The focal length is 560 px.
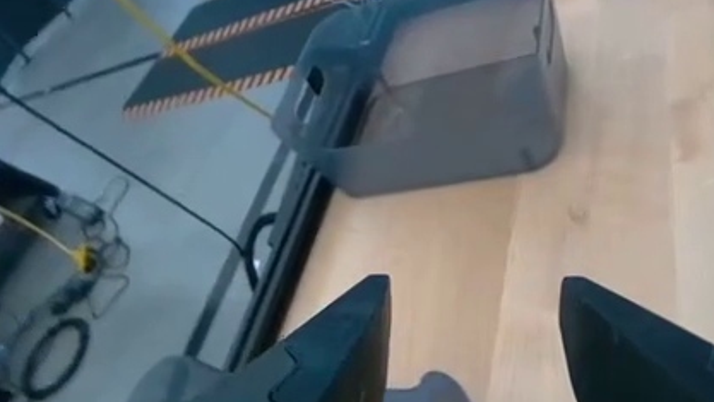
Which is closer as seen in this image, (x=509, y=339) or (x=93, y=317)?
(x=509, y=339)

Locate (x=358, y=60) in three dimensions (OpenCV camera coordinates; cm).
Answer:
(0.3, -12.6, 50.4)

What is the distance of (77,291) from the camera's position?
7.400ft

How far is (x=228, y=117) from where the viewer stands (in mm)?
2523

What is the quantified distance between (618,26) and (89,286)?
7.317ft

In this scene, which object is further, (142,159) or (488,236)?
(142,159)

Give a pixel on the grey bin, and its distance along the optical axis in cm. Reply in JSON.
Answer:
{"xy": [430, 79], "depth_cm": 47.6}

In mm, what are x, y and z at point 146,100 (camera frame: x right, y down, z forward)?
(-1107, -536, 3117)

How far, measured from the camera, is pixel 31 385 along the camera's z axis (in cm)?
202.0

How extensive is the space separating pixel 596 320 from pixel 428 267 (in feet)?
0.910

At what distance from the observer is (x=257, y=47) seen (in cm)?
278.5

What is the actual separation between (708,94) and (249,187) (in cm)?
187.1

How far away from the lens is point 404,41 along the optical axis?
1.722 ft

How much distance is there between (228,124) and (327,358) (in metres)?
2.501

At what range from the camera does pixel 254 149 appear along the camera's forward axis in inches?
88.32

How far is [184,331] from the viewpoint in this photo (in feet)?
5.828

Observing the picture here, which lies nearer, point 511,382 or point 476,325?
point 511,382

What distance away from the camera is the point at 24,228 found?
265.1cm
